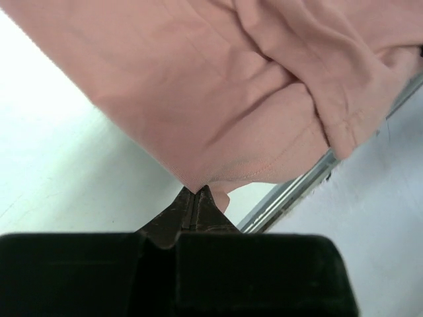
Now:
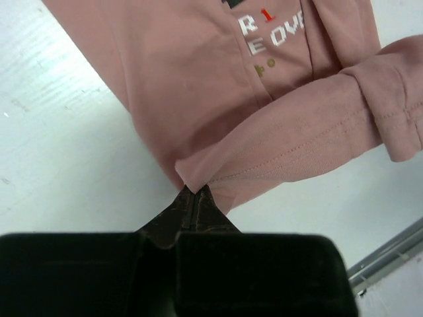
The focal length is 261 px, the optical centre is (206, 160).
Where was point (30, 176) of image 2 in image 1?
out of view
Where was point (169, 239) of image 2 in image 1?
on the gripper
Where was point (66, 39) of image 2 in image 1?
out of view
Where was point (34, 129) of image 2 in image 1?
out of view
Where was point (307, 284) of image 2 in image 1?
on the gripper
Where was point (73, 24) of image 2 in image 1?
out of view
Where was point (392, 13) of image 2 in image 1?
out of view
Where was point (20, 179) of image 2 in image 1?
out of view
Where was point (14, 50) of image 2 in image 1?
out of view
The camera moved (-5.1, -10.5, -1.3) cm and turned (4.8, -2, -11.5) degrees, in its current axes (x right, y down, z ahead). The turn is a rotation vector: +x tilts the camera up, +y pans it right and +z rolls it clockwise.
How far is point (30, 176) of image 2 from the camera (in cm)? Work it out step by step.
Same point in image 1: out of view, so can't triangulate
Estimated depth ≈ 21.4 cm
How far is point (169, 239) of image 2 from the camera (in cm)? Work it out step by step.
Same point in image 1: it moves with the camera, so can't triangulate
Estimated depth ≈ 7.2 cm
